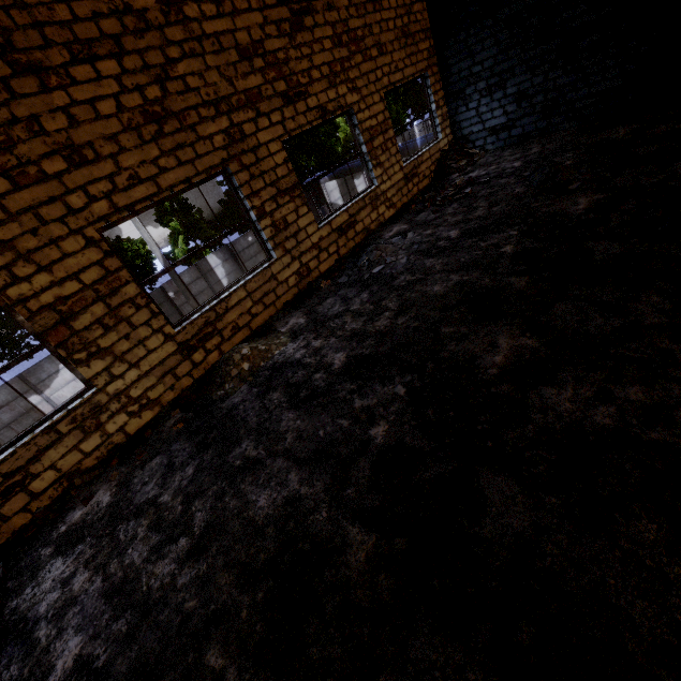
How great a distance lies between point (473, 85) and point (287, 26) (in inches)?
288

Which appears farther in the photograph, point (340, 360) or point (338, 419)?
point (340, 360)

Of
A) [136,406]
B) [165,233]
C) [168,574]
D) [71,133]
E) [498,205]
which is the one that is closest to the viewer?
[168,574]

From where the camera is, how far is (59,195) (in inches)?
209

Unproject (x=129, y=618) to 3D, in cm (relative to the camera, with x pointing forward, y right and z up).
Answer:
(344, -212, -279)

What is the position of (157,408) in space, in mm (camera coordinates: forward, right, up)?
(6621, -3536, -1302)

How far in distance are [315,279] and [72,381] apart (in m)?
18.8

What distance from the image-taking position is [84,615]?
12.1 ft

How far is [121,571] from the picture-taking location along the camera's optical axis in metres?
3.95

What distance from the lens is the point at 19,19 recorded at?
4818 millimetres

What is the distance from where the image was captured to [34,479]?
543 cm

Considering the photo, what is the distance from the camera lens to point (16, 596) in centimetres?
427

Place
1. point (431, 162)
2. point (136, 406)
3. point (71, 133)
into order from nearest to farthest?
point (71, 133), point (136, 406), point (431, 162)

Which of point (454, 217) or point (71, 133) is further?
point (454, 217)

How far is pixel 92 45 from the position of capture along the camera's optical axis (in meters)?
5.41

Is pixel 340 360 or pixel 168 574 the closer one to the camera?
pixel 168 574

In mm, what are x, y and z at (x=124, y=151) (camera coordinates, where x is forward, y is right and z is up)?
(5843, -3663, 3208)

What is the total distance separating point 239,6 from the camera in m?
6.99

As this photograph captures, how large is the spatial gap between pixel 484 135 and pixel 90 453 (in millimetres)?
15122

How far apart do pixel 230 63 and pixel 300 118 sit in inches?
73.5

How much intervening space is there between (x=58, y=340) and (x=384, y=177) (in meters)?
9.37

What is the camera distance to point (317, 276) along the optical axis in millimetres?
9183

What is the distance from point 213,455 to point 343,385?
213cm
